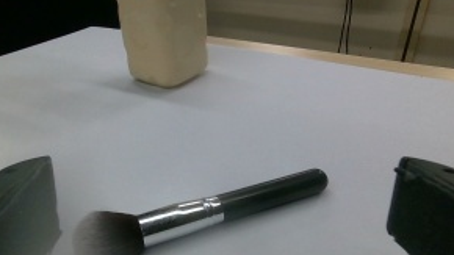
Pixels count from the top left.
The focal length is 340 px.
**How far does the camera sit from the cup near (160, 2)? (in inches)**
Estimated at 13.5in.

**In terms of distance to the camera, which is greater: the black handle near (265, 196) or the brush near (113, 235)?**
the black handle

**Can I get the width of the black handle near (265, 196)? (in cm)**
Best guess: 1.7cm.

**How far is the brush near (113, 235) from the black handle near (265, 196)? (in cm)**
Best guess: 9.5cm.

